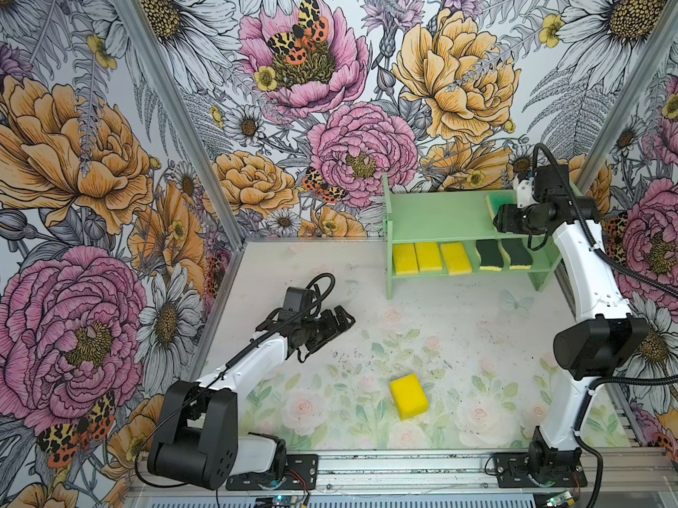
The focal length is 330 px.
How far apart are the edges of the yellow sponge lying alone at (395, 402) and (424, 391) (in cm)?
7.9
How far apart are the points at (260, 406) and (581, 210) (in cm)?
84.9
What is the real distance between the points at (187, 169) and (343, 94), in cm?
51.0
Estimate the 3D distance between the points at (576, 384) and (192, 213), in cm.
106.8
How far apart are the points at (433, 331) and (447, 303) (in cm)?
11.7
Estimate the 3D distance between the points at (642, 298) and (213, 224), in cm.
129.9
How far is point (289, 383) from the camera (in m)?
0.89
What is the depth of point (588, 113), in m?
0.94
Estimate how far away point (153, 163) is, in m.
0.82
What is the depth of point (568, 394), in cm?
58.7
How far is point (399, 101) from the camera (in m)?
0.91
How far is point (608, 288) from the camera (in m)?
0.53
